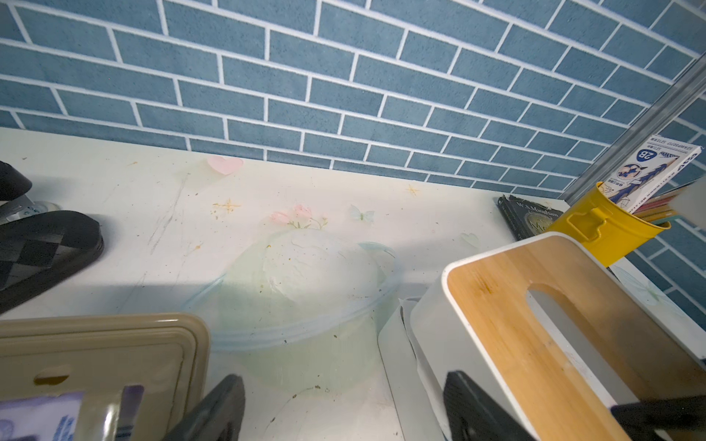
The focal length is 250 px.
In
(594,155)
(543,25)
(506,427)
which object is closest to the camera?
(506,427)

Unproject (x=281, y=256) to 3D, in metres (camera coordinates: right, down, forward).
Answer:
(-0.078, 0.024, 0.303)

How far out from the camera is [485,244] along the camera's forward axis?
42.4 centimetres

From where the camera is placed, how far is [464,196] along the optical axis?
0.511 m

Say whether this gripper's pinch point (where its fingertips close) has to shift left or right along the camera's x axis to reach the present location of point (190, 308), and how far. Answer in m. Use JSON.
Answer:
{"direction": "left", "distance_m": 0.149}

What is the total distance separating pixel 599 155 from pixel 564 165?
76mm

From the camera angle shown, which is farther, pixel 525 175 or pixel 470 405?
pixel 525 175

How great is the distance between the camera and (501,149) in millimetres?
521

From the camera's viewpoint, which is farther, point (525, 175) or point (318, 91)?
point (525, 175)

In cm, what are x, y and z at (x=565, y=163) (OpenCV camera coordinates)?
(51.7, -15.9, 57.8)

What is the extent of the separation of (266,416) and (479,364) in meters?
0.167

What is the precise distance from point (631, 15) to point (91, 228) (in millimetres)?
764

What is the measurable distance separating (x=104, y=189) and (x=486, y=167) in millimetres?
662

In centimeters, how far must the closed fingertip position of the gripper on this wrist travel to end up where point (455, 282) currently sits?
9.3

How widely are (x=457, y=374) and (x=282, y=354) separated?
0.184 meters

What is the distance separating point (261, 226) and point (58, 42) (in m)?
0.328

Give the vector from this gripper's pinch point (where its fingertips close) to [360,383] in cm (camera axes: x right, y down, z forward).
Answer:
(1.5, 7.9, 13.7)

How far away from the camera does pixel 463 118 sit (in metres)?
0.459

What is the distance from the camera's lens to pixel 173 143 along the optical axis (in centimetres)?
41.2

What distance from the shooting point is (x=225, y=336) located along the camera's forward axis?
0.757ft

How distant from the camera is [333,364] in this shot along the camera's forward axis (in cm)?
23.8

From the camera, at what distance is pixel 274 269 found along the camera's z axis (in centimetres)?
28.9

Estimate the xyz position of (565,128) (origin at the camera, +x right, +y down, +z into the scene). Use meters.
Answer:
(0.455, -0.208, 0.509)

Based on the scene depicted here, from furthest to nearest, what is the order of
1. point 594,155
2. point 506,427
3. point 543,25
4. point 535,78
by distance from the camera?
point 594,155, point 535,78, point 543,25, point 506,427

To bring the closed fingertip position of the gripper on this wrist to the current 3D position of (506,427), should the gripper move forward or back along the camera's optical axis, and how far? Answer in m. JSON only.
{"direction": "back", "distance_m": 0.031}

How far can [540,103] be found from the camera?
461 millimetres
